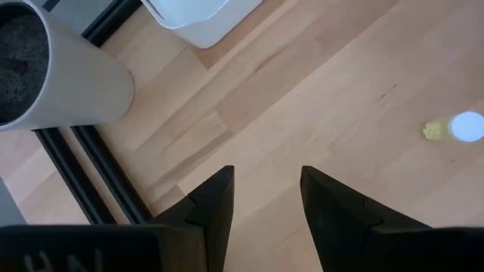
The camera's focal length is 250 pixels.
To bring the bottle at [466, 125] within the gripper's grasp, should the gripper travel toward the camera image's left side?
no
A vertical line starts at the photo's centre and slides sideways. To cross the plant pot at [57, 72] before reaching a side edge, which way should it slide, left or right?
left
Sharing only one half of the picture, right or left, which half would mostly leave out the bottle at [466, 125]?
left
